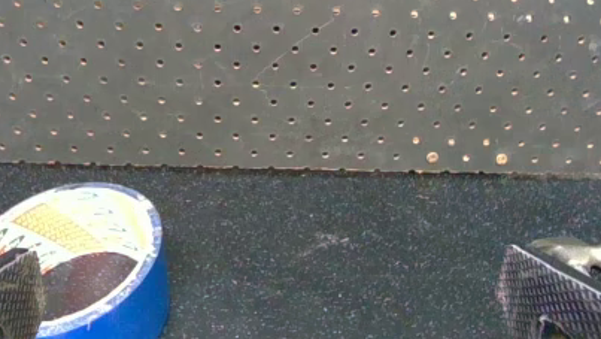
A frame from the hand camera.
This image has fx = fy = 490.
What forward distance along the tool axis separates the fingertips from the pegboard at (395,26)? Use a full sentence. The gripper's remaining advance to be level with the pegboard at (395,26) is 0.232 m.
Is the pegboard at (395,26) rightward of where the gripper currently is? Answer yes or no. yes
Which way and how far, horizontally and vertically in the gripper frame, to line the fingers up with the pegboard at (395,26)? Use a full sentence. The gripper should go 0.076 m to the right and 0.032 m down.
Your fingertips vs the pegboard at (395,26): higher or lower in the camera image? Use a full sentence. In the camera image, the fingertips appear lower than the pegboard at (395,26).
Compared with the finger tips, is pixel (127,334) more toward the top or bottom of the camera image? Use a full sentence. Pixel (127,334) is closer to the bottom edge than the finger tips.
